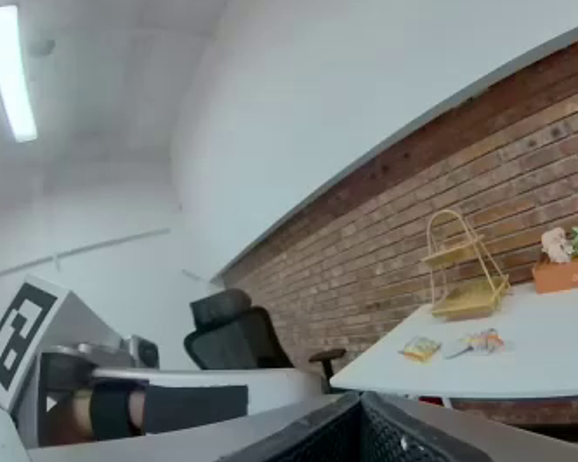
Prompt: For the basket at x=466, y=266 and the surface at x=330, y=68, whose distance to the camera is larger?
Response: the surface at x=330, y=68

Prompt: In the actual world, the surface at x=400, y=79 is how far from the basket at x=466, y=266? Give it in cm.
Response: 74.2 cm

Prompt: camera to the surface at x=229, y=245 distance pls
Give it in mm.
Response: 2252 mm

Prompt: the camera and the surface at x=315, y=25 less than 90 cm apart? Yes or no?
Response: no

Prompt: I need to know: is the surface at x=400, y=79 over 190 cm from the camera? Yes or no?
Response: no

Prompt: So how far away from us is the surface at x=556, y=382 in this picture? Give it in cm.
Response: 21.9 cm

